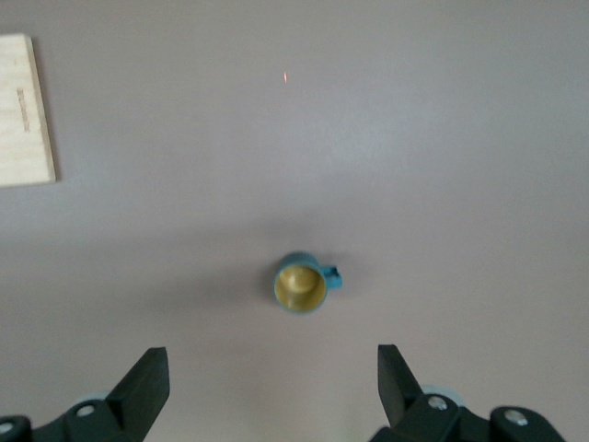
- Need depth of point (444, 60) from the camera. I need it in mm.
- 581mm
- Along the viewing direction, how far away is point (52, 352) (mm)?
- 669mm
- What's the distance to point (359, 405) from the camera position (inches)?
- 26.3in
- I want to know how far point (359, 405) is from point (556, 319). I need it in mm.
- 390mm
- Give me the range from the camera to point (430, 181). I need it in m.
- 0.608m
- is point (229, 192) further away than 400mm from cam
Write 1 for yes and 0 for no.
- 1
